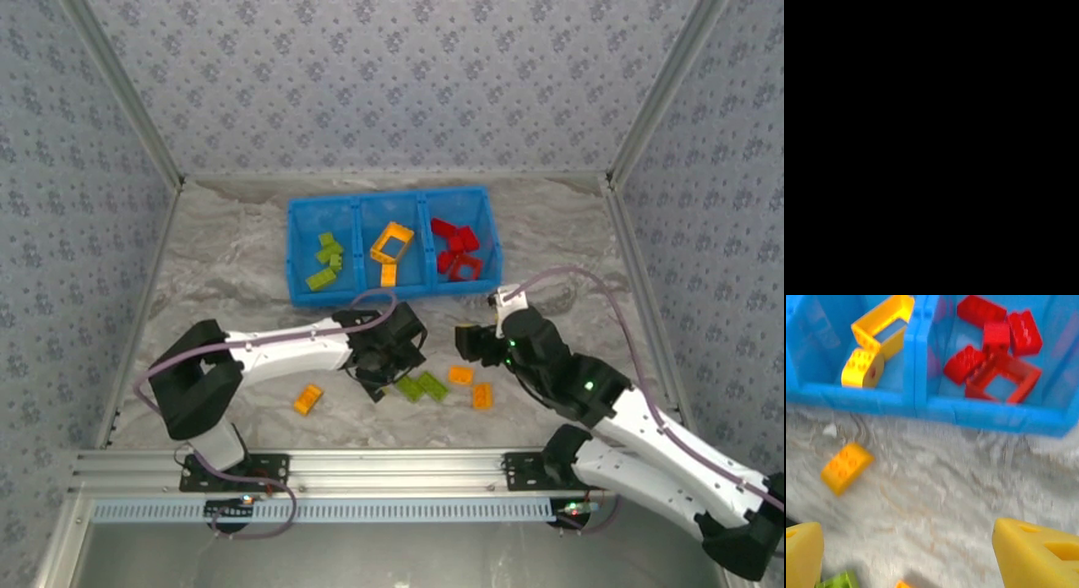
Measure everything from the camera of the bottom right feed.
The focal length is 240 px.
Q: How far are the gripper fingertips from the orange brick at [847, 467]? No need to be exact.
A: 0.19 m
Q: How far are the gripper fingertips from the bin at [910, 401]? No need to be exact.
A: 0.17 m
